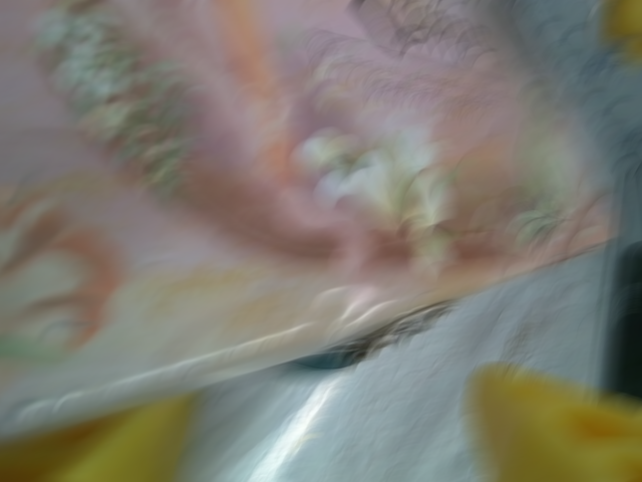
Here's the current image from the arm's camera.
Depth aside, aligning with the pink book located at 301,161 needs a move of 0.5 cm to the left and 5.6 cm up.
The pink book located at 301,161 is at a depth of 6.5 cm.
